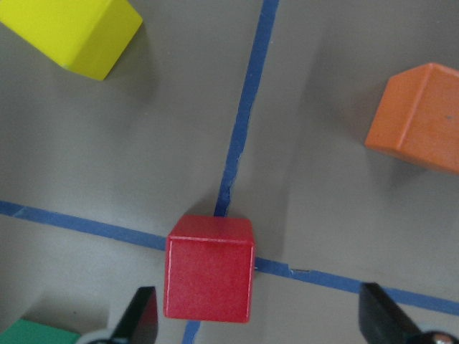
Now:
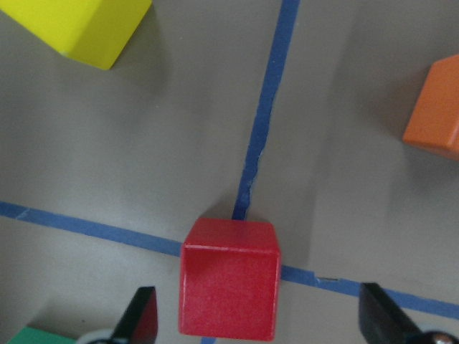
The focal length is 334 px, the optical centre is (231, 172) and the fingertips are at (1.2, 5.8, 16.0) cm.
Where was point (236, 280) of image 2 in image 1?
[215, 268]
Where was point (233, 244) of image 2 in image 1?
[213, 235]
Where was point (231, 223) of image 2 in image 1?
[212, 218]
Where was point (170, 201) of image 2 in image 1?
[157, 200]
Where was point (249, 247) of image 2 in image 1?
[227, 238]
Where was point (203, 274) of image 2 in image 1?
[186, 262]
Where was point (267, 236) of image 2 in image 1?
[244, 229]
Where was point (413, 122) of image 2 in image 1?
[373, 129]
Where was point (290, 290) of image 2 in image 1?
[266, 281]
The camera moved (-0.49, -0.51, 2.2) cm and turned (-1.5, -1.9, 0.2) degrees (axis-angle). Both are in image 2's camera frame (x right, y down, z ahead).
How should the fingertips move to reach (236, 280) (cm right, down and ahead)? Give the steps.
Match in image 1: (215, 268)
Lens distortion: small
Corrected for the turn = (215, 268) rotated by (1.5, 1.9, -0.2) degrees = (226, 259)
Shift in y = 259 − 280 = -21 px
Pixels from centre = 259 − 172 = 87 px
Depth = (focal length × move down − pixels from centre × move ahead) ÷ shift = (334 × (-0.51) − 87 × 2.2) ÷ (-21) = (-170.34 − 191.4) ÷ (-21) = -361.74 ÷ (-21) = 17.2 cm
Right of the camera = (x − centre x) × depth ÷ focal length = (236 − 231) × 17.2 ÷ 334 = 0.3 cm
Down from the camera = (y − centre y) × depth ÷ focal length = (280 − 172) × 17.2 ÷ 334 = 5.6 cm
From the fingertips = (right, down, depth) − fingertips = (0.3, 5.6, 17.2) − (1.2, 5.8, 16.0) = (-0.9, -0.2, 1.2) cm
If I closed now, would that point be between the fingertips? maybe
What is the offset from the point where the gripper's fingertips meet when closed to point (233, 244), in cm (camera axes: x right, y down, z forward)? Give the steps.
Match in image 1: (213, 235)
Lens distortion: small
Corrected for the turn = (213, 235) rotated by (1.5, 1.9, -0.2) degrees = (224, 226)
Shift in y = 226 − 244 = -18 px
Pixels from centre = 226 − 172 = 54 px
Depth = (focal length × move down − pixels from centre × move ahead) ÷ shift = (334 × (-0.51) − 54 × 2.2) ÷ (-18) = (-170.34 − 118.8) ÷ (-18) = -289.14 ÷ (-18) = 16.1 cm
Right of the camera = (x − centre x) × depth ÷ focal length = (233 − 231) × 16.1 ÷ 334 = 0.1 cm
Down from the camera = (y − centre y) × depth ÷ focal length = (244 − 172) × 16.1 ÷ 334 = 3.5 cm
From the fingertips = (right, down, depth) − fingertips = (0.1, 3.5, 16.1) − (1.2, 5.8, 16.0) = (-1.1, -2.3, 0.1) cm
If I closed now, would that point be between the fingertips? no
